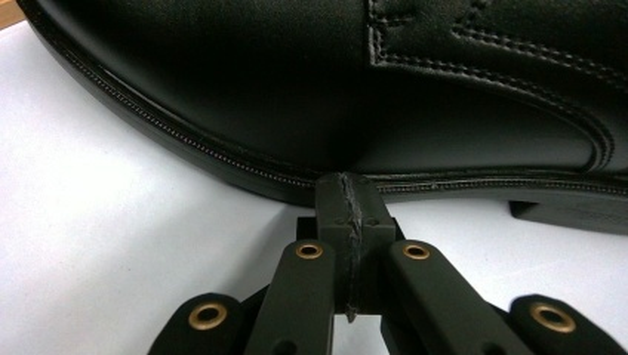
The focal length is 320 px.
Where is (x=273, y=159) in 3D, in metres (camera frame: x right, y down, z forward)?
(-0.012, -0.005, 0.093)

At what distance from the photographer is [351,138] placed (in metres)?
0.102

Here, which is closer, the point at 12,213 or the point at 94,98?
the point at 12,213

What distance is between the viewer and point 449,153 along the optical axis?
10.3 centimetres

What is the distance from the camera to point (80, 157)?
0.123 meters

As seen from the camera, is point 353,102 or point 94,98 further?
point 94,98

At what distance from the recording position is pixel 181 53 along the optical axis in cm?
9.0

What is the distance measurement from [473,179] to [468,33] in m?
0.039

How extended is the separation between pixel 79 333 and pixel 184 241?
4.0cm

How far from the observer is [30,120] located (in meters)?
0.128

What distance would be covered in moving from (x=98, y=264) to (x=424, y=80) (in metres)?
0.117

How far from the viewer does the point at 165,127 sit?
0.090 metres

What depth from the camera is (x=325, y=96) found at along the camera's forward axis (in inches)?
3.58

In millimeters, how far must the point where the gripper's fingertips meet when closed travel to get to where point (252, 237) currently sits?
36

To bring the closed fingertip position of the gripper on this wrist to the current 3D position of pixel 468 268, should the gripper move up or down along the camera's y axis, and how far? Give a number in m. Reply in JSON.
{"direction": "down", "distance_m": 0.027}

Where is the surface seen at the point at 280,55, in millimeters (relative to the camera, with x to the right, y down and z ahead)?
(-9, -32, 84)

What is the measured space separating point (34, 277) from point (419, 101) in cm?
13.2

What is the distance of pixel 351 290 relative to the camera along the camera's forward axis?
81mm

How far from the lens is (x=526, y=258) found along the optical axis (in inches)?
4.99

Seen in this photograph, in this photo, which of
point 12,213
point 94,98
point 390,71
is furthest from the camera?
point 94,98

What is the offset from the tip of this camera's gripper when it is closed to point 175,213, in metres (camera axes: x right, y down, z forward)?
(-0.061, 0.006, 0.004)

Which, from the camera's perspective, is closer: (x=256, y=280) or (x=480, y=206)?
(x=256, y=280)

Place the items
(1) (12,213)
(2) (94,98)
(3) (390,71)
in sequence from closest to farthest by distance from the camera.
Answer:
1. (3) (390,71)
2. (1) (12,213)
3. (2) (94,98)

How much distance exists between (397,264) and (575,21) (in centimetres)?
6.6

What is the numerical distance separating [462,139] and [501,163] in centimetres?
1.3

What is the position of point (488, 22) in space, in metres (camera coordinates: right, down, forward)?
(0.040, -0.036, 0.073)

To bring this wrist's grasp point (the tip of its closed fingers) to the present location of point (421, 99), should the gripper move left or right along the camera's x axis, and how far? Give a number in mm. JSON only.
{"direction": "right", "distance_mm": 19}
